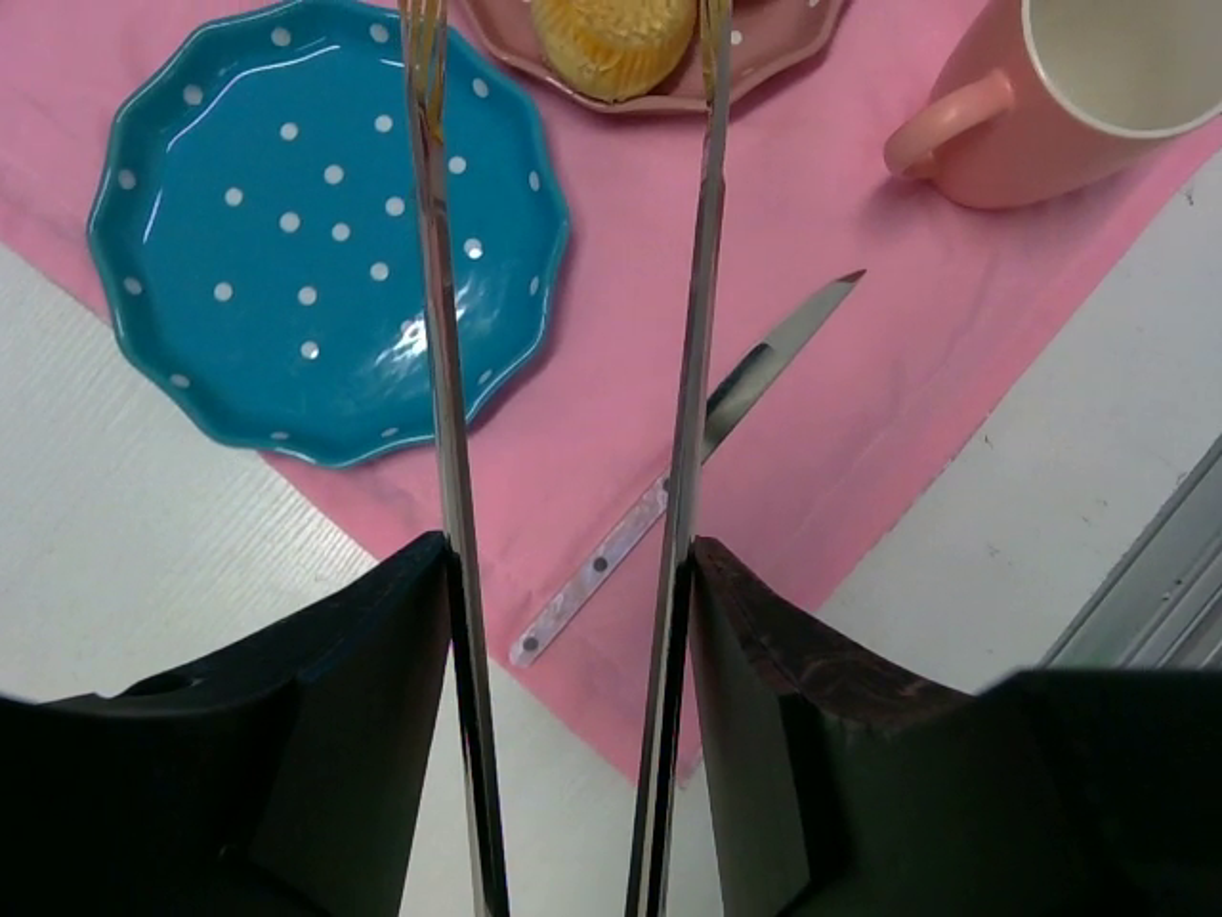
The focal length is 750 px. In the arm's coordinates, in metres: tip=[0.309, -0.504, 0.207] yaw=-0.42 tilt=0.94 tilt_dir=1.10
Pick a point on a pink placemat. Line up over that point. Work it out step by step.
Pink placemat: pixel (917, 325)
Where the gripper would land: (562, 525)
Gap right in the picture ≈ 0.161 m
Gap up in the picture ≈ 0.089 m
Picture right, in the arm's axes = (cos(yaw), sin(yaw)) = (cos(-0.42), sin(-0.42)) = (0.913, -0.408)
Picture up, in the arm's axes = (-sin(yaw), cos(yaw)) = (0.408, 0.913)
Move = gap right * picture right + gap up * picture up = 0.161 * (0.913, -0.408) + 0.089 * (0.408, 0.913) = (0.183, 0.016) m
Target = tip + move = (0.309, -0.504) + (0.183, 0.016) = (0.492, -0.488) m
Distance to move = sqrt(0.183^2 + 0.016^2) = 0.184 m
Lined up before the move (within 0.02 m)? 0.184 >= 0.02, so no
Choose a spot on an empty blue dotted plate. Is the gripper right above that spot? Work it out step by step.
Empty blue dotted plate: pixel (287, 230)
Where the gripper would land: (562, 525)
Gap right in the picture ≈ -0.120 m
Gap up in the picture ≈ 0.128 m
Picture right, in the arm's axes = (cos(yaw), sin(yaw)) = (cos(-0.42), sin(-0.42)) = (0.913, -0.408)
Picture up, in the arm's axes = (-sin(yaw), cos(yaw)) = (0.408, 0.913)
Move = gap right * picture right + gap up * picture up = -0.120 * (0.913, -0.408) + 0.128 * (0.408, 0.913) = (-0.057, 0.166) m
Target = tip + move = (0.309, -0.504) + (-0.057, 0.166) = (0.252, -0.338) m
Distance to move = sqrt((-0.057)^2 + 0.166^2) = 0.176 m
Lined up (within 0.02 m)? 0.176 >= 0.02, so no
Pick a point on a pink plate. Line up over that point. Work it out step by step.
Pink plate: pixel (787, 54)
Where the gripper would land: (562, 525)
Gap right in the picture ≈ 0.096 m
Gap up in the picture ≈ 0.202 m
Picture right, in the arm's axes = (cos(yaw), sin(yaw)) = (cos(-0.42), sin(-0.42)) = (0.913, -0.408)
Picture up, in the arm's axes = (-sin(yaw), cos(yaw)) = (0.408, 0.913)
Move = gap right * picture right + gap up * picture up = 0.096 * (0.913, -0.408) + 0.202 * (0.408, 0.913) = (0.170, 0.145) m
Target = tip + move = (0.309, -0.504) + (0.170, 0.145) = (0.479, -0.359) m
Distance to move = sqrt(0.170^2 + 0.145^2) = 0.223 m
Lined up before the move (within 0.02 m)? 0.223 >= 0.02, so no
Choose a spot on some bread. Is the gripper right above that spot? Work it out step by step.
Bread: pixel (611, 42)
Where the gripper would land: (562, 525)
Gap right in the picture ≈ 0.019 m
Gap up in the picture ≈ 0.188 m
Picture right, in the arm's axes = (cos(yaw), sin(yaw)) = (cos(-0.42), sin(-0.42)) = (0.913, -0.408)
Picture up, in the arm's axes = (-sin(yaw), cos(yaw)) = (0.408, 0.913)
Move = gap right * picture right + gap up * picture up = 0.019 * (0.913, -0.408) + 0.188 * (0.408, 0.913) = (0.094, 0.164) m
Target = tip + move = (0.309, -0.504) + (0.094, 0.164) = (0.403, -0.340) m
Distance to move = sqrt(0.094^2 + 0.164^2) = 0.189 m
Lined up (within 0.02 m)? 0.189 >= 0.02, so no
